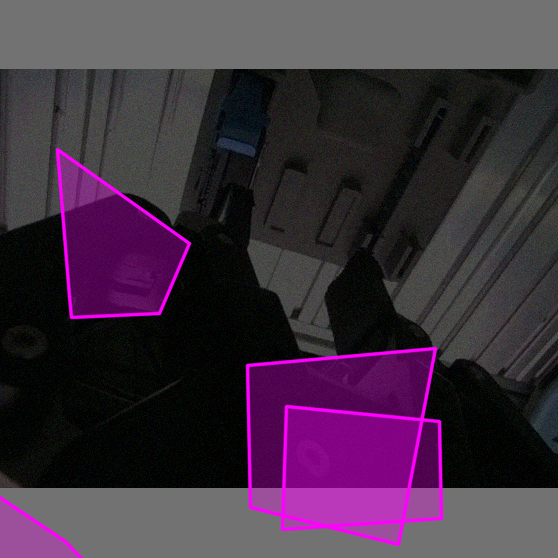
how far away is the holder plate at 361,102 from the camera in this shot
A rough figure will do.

19 cm

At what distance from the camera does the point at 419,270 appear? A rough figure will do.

41 cm

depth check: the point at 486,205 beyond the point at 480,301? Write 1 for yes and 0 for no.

0

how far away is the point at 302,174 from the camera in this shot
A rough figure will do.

34 cm

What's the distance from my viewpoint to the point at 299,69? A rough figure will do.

31 cm

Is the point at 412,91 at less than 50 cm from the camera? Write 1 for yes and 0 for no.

1

